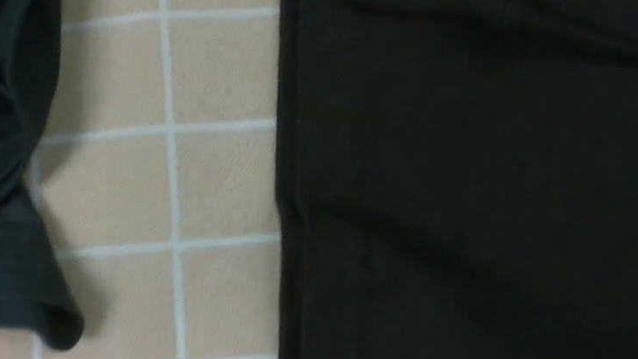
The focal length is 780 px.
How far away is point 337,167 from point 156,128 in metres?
0.06

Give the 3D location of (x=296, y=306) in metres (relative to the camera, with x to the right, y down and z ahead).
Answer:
(-0.007, 0.041, 0.254)

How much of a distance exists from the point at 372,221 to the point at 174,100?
0.08m

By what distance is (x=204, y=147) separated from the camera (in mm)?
265

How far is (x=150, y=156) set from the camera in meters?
0.26

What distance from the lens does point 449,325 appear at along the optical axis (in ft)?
0.84

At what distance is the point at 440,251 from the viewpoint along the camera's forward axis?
26.0 centimetres

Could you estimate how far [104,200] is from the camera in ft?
0.85

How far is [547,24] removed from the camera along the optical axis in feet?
0.92

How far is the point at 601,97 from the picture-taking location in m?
0.28

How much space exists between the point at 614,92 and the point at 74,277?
0.19m

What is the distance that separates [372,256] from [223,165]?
0.06 m

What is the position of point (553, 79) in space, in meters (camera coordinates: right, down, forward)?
(0.079, -0.033, 0.276)

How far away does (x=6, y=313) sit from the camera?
0.770ft

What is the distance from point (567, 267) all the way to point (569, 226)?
0.046 feet

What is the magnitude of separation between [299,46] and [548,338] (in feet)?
0.42

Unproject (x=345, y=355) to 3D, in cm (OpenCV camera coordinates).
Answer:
(0.9, 5.7, 25.1)

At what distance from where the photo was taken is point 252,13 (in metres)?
0.28
